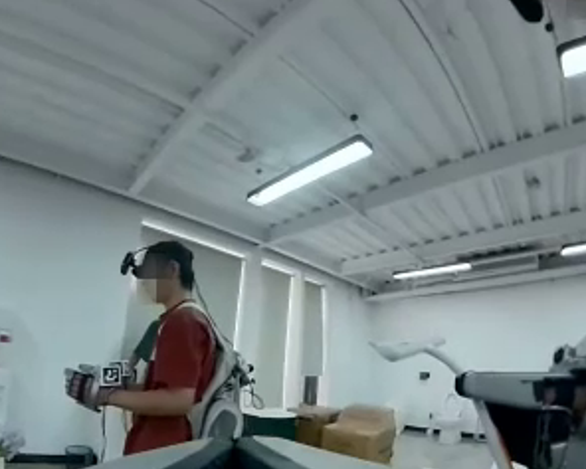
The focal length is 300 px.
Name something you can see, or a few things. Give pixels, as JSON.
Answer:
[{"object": "squeegee", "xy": [434, 349]}]

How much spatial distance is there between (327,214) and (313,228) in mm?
243

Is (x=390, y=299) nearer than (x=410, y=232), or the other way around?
(x=410, y=232)

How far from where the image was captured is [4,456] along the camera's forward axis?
547mm

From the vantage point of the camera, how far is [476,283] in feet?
15.510

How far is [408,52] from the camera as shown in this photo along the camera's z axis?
69.40 inches

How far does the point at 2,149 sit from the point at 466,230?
536.4cm

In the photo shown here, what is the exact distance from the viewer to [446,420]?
4.155 metres

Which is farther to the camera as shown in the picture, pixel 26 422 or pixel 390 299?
pixel 390 299

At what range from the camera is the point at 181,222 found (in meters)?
3.488

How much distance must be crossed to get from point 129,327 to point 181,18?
267.7 cm

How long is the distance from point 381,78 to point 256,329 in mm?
3311

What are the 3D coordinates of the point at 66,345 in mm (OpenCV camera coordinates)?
(-2042, 959, 2086)

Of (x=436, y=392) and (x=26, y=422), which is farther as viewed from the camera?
(x=436, y=392)

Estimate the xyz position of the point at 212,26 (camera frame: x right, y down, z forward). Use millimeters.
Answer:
(-411, -1233, 1582)

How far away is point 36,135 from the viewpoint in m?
2.145

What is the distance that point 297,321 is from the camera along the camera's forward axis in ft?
15.271

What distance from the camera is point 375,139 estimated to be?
251.7 cm
